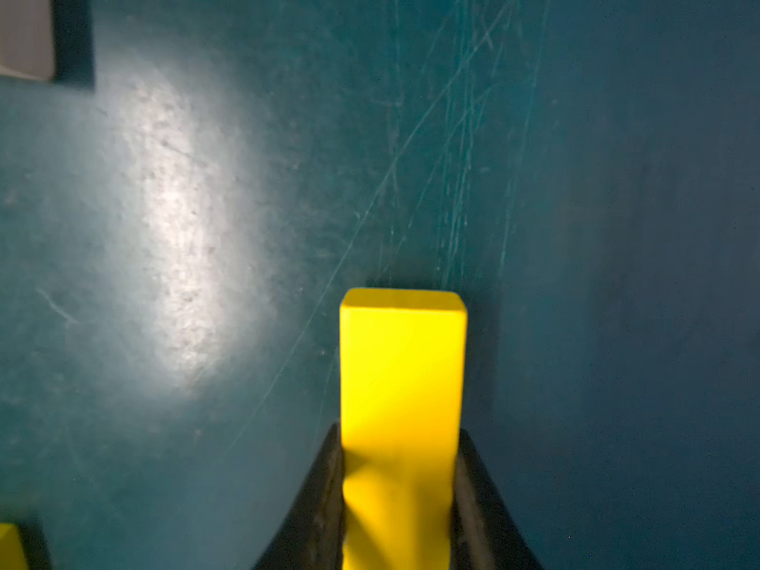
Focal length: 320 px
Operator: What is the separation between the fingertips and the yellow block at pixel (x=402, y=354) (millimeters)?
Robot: Approximately 38mm.
